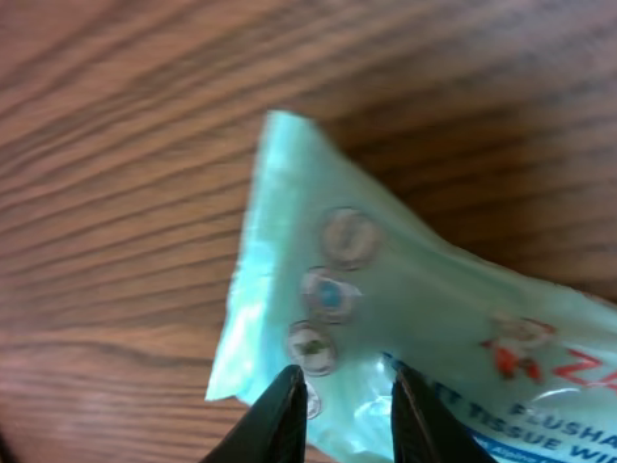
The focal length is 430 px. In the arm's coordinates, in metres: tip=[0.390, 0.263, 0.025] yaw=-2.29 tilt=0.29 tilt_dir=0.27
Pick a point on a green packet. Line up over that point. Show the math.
Green packet: at (584, 391)
Going straight down, the gripper lands at: (353, 373)
Gap right in the picture ~ 0.051 m
Gap up in the picture ~ 0.002 m
Picture right, in the arm's axes = (cos(yaw), sin(yaw)) = (cos(-2.29), sin(-2.29)) = (-0.659, -0.752)
Picture up, in the arm's axes = (-sin(yaw), cos(yaw)) = (0.752, -0.659)
Move = gap right * picture right + gap up * picture up = 0.051 * (-0.659, -0.752) + 0.002 * (0.752, -0.659) = (-0.032, -0.040) m
Target = tip + move = (0.390, 0.263) + (-0.032, -0.040) = (0.358, 0.223) m
Distance to move = sqrt((-0.032)**2 + (-0.040)**2) = 0.051 m
Lined up to begin with (within 0.02 m)? 0.051 >= 0.02, so no
